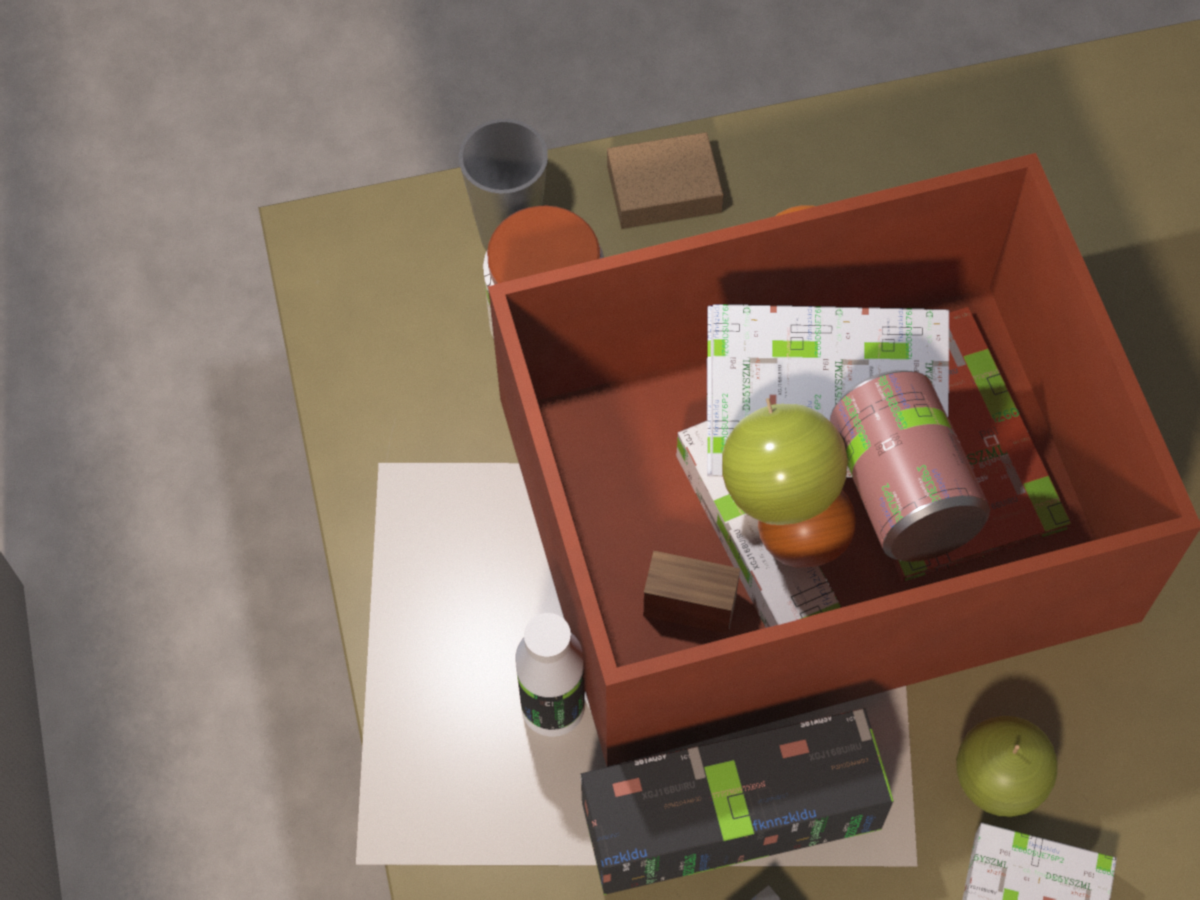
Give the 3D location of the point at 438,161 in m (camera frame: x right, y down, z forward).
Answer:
(-0.188, -0.337, 2.414)

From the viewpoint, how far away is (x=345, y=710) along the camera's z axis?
2.121 meters

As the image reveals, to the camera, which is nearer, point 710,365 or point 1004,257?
point 710,365

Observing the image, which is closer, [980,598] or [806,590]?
[980,598]

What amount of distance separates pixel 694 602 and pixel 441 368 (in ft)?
0.945

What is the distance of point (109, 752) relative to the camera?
210.2cm

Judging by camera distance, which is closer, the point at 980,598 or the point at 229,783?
the point at 980,598

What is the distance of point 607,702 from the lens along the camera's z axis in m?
1.321

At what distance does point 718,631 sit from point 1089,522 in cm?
28.7

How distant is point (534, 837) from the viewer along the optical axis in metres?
1.423

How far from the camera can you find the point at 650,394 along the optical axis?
1.569m

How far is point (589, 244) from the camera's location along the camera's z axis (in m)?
1.509

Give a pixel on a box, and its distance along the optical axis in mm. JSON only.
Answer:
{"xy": [735, 800], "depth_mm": 1360}

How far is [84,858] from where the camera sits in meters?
2.055

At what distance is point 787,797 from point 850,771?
0.151 ft

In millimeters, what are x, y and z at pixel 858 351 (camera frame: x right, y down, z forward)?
(179, -68, 1432)

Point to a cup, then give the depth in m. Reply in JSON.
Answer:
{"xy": [502, 167], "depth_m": 1.593}

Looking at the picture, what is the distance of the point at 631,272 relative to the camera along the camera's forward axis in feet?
4.712

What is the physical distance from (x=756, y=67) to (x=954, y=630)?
4.030ft
